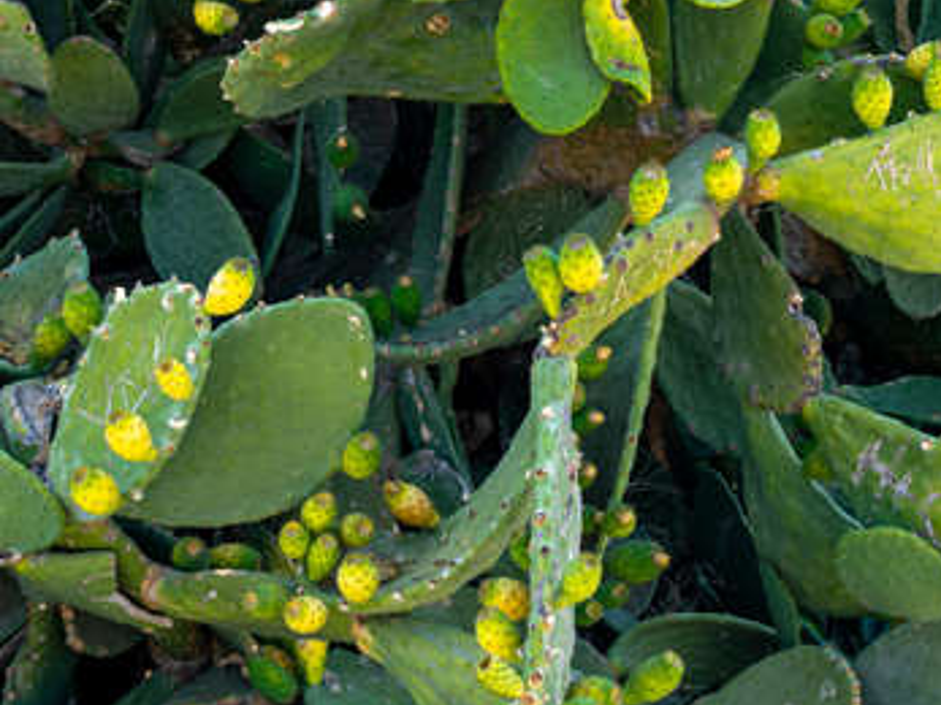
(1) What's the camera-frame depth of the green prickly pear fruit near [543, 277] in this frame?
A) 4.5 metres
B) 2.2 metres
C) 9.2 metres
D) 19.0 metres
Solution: B)
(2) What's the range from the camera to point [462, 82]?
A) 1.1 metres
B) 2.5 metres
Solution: B)
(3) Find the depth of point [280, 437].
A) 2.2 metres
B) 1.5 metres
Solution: A)
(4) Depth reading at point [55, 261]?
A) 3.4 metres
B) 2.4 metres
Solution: B)
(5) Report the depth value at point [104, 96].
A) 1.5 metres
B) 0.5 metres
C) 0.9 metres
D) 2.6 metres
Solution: D)
